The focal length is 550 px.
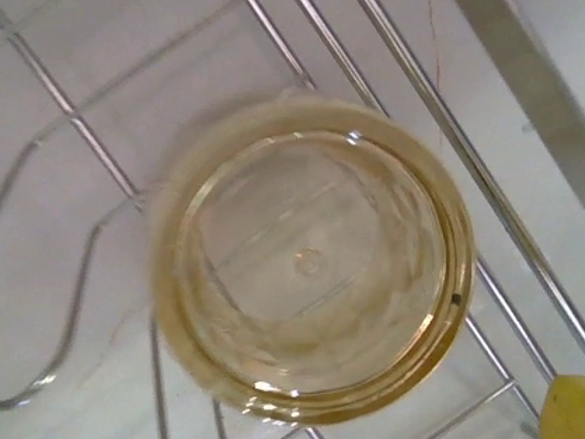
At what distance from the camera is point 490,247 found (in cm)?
20.4

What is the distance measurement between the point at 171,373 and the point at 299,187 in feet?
0.272

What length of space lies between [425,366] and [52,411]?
160mm

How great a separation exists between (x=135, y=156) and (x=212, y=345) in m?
0.111

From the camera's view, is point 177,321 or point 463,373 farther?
point 463,373

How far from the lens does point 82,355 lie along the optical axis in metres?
0.197

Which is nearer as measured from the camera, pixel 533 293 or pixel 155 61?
pixel 155 61

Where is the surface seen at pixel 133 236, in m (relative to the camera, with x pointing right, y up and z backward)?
(-0.056, -0.006, -0.191)

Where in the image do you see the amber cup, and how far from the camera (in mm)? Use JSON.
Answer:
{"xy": [312, 261], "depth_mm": 199}

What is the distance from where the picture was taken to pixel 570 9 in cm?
19.1

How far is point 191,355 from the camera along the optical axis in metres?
0.090

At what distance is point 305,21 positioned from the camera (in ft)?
0.600

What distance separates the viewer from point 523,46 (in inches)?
7.55

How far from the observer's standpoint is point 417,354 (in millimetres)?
94

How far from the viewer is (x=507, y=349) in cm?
21.3

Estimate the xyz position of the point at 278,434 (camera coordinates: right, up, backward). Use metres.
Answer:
(-0.006, -0.081, -0.210)

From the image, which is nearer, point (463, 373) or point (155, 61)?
point (155, 61)

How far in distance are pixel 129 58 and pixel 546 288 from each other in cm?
17.0
